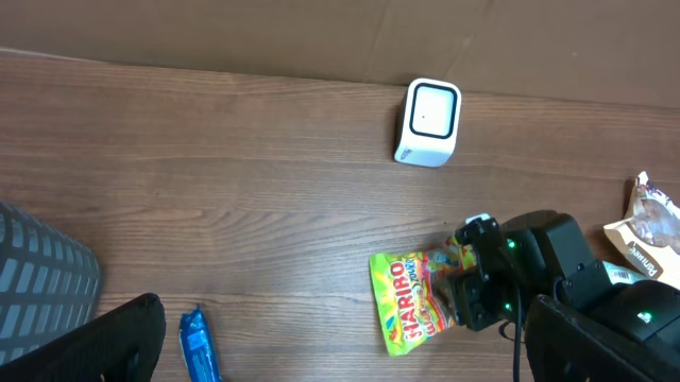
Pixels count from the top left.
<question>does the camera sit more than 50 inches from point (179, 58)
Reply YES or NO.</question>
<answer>NO</answer>
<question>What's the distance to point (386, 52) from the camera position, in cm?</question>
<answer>57.7 centimetres</answer>
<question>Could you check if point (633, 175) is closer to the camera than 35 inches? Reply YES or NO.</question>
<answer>YES</answer>
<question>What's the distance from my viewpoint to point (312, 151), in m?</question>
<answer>0.582 metres</answer>
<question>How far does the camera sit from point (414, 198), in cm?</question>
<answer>58.1 centimetres</answer>
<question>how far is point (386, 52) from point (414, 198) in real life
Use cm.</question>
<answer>25.1 centimetres</answer>
